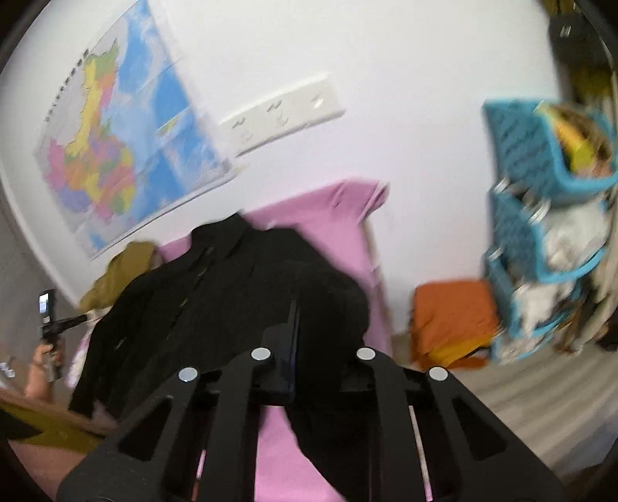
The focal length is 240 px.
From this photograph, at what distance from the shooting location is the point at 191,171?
523 mm

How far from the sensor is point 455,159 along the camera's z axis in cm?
44.7

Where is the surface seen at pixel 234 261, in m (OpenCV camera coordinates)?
(-0.151, 0.021, 0.466)

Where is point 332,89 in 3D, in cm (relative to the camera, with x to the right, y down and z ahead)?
(4.4, -32.0, 39.6)

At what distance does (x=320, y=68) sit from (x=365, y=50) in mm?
101

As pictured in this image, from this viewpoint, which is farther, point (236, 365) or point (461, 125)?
point (461, 125)

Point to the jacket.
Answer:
[216, 309]

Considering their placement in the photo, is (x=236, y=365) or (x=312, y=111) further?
(x=312, y=111)

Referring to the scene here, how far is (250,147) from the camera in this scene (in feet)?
1.59

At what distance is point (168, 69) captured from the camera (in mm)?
361

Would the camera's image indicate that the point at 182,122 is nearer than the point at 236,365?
No

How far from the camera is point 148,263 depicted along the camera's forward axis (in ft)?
1.92

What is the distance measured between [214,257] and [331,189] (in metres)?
0.30

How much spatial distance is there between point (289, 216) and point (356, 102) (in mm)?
301

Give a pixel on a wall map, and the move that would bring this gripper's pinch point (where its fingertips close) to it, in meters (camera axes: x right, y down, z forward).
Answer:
(128, 155), offset (-0.508, -0.305, 0.355)

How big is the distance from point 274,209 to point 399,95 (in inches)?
15.14

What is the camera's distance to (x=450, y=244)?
58.8 centimetres

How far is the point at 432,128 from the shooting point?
0.41 meters

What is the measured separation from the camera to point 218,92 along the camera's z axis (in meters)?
0.41
